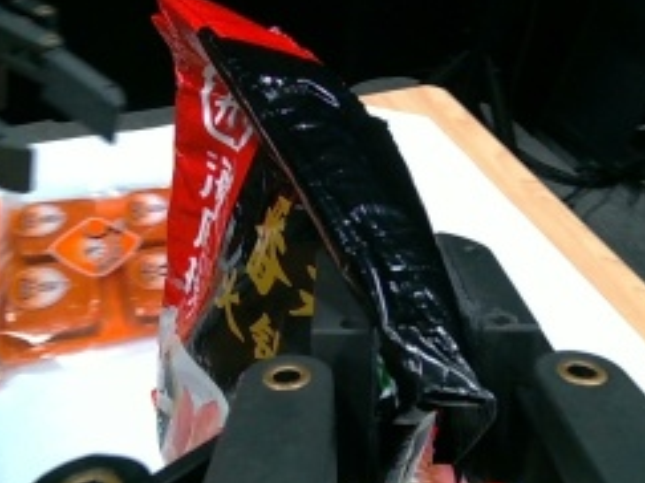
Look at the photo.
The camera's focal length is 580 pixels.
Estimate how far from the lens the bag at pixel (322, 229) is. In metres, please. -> It's 0.088 m away.
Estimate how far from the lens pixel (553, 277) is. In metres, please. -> It's 0.496 m away.
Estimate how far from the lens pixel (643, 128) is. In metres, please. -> It's 1.617 m away.
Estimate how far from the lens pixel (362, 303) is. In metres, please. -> It's 0.080 m away.
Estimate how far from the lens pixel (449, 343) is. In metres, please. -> It's 0.077 m away.
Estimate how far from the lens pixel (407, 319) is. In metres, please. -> It's 0.078 m away.
